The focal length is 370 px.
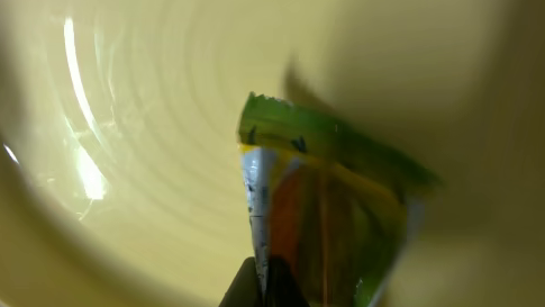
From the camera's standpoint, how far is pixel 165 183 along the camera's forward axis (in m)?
0.097

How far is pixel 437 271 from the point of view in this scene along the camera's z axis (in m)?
0.103

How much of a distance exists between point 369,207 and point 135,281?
0.238 ft

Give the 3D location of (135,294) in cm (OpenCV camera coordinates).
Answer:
(-4.2, 4.3, 10.9)

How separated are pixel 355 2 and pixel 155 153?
0.060m

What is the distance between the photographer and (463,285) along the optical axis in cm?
10.1

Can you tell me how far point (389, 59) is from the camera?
0.083 m

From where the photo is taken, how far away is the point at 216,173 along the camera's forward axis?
9.6cm

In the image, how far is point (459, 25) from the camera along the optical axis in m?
0.080

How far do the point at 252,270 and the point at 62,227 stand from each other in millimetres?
59

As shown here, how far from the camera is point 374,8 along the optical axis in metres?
0.079

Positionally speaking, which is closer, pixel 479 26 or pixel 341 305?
pixel 479 26

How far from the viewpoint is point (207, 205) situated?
100mm

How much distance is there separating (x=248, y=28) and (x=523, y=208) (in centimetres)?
8.1

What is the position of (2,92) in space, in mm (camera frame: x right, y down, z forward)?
(-67, -15, 87)

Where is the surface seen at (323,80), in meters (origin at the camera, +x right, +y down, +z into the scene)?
(0.012, -0.017, 0.086)

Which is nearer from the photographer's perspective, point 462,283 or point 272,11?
point 272,11

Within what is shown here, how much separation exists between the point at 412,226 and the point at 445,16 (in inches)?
2.14

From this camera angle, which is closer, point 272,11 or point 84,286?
point 272,11

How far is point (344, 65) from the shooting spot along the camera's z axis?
0.276ft

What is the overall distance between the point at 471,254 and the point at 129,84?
9.9 cm
